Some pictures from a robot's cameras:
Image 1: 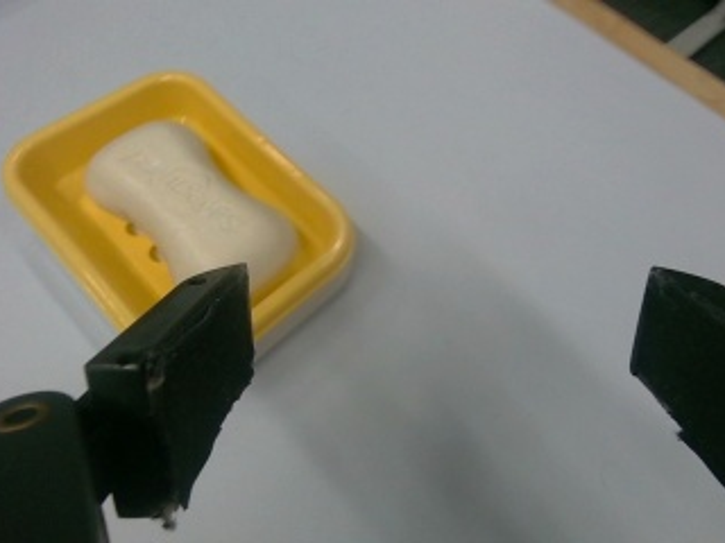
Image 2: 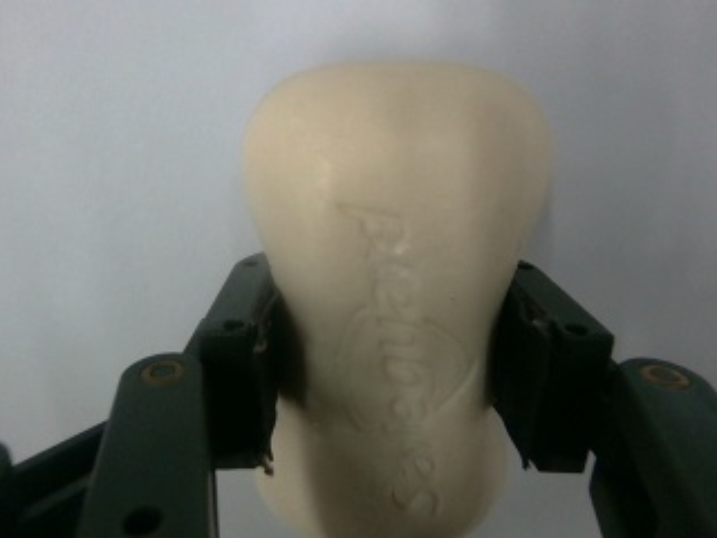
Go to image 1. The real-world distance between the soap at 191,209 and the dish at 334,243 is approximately 55 mm.
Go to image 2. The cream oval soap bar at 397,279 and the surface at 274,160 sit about 24 mm from each other.
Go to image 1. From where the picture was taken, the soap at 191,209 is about 190 mm away.
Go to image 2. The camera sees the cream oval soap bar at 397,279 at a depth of 64 mm.
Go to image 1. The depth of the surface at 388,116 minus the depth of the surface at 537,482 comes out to 80 mm.
